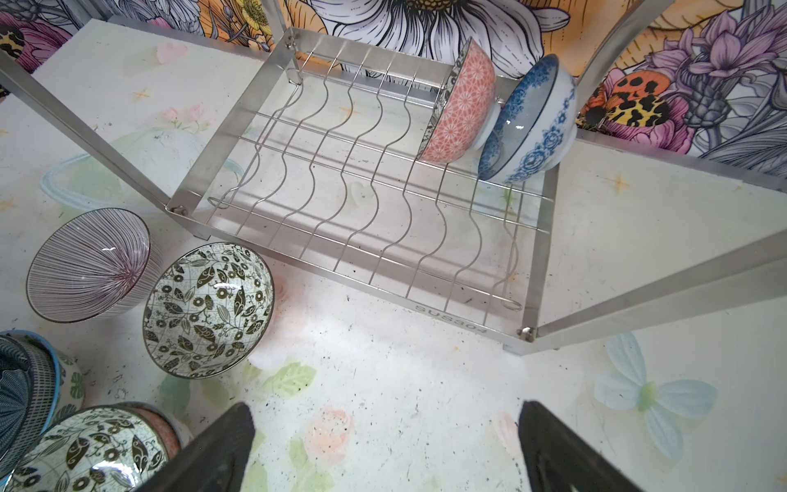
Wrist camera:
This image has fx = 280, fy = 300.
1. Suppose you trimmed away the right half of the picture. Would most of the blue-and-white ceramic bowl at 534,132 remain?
no
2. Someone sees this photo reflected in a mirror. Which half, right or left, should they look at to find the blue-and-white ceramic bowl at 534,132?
left
